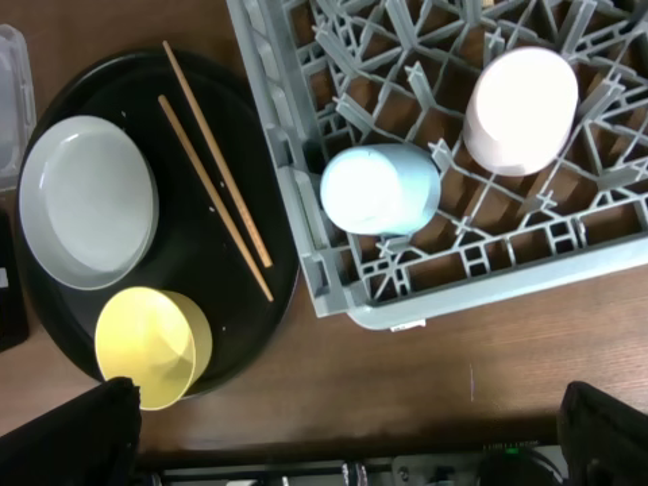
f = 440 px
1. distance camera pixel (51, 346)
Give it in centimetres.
approximately 54.0 cm
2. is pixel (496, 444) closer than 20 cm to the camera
no
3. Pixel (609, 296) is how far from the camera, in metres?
approximately 0.331 m
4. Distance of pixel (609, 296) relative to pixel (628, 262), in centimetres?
approximately 4.1 cm
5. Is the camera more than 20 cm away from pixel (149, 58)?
yes
